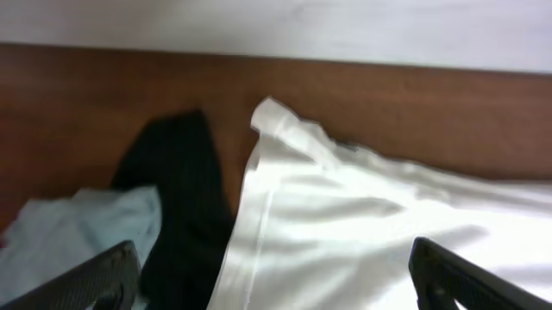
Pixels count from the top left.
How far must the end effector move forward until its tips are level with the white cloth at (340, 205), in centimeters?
10.9
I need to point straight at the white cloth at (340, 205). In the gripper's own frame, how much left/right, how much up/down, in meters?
right 0.051 / down 0.059
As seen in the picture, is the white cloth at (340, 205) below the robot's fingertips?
no
